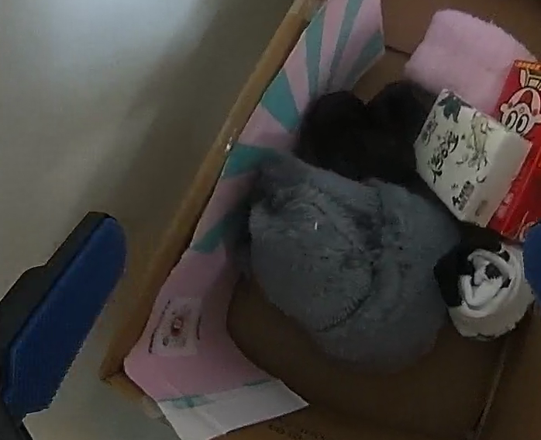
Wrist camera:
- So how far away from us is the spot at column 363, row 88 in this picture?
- Measured from the camera, the spot at column 363, row 88 is 304 millimetres away.
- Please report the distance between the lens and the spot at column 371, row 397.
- The distance from the camera to the spot at column 371, row 397 is 281 millimetres.
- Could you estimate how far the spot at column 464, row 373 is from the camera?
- As far as I can tell, the spot at column 464, row 373 is 272 millimetres from the camera.
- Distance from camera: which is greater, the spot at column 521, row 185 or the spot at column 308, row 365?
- In terms of distance to the camera, between the spot at column 521, row 185 and the spot at column 308, row 365 the larger belongs to the spot at column 308, row 365.
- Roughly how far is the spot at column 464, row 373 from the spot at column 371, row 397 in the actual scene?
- The vector from the spot at column 464, row 373 to the spot at column 371, row 397 has a length of 59 millimetres.
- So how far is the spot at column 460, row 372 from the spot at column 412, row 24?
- The spot at column 460, row 372 and the spot at column 412, row 24 sit about 238 millimetres from each other.
